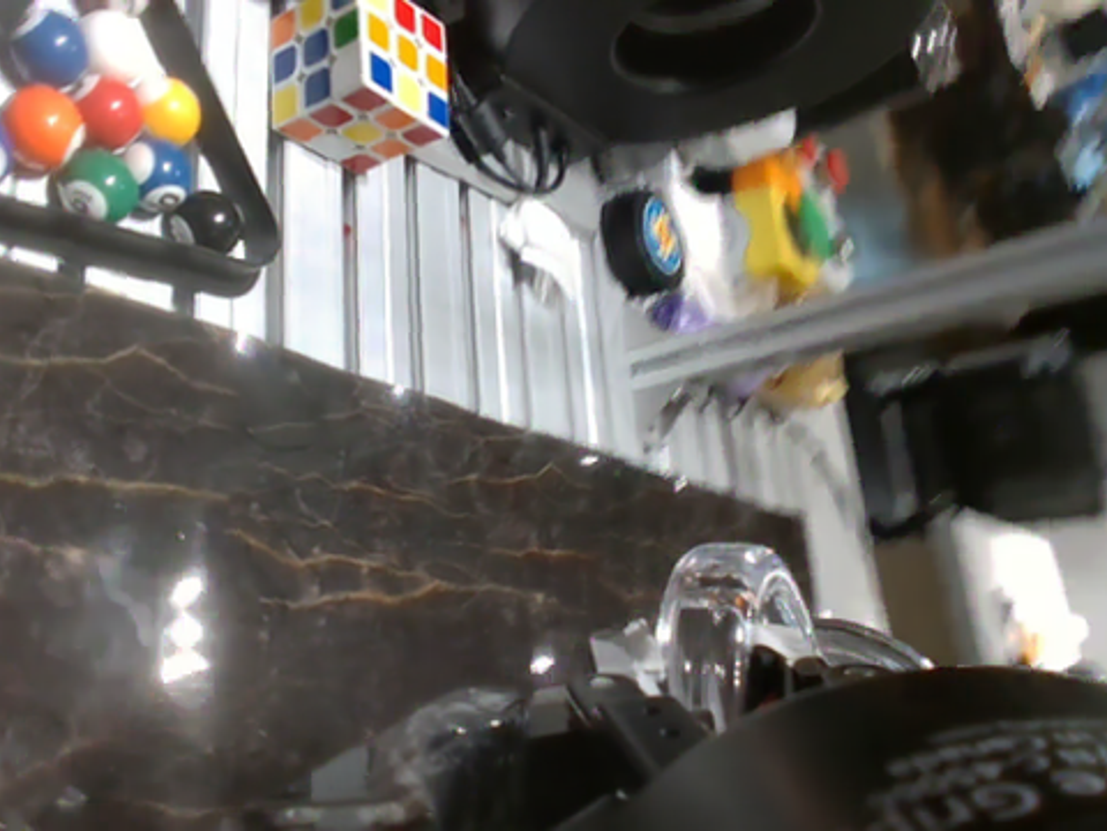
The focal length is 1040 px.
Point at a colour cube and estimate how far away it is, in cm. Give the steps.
Location: (360, 70)
Opposite edges: (273, 86), (448, 86)
Size in the image = 448 − 273 = 175 px
Actual size ≈ 7.6 cm
Distance = focal length × actual size ÷ size in the image = 1040 × 7.6 ÷ 175 = 45.2 cm
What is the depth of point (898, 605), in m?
1.94
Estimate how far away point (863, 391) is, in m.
2.77
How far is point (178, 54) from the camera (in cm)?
39.8
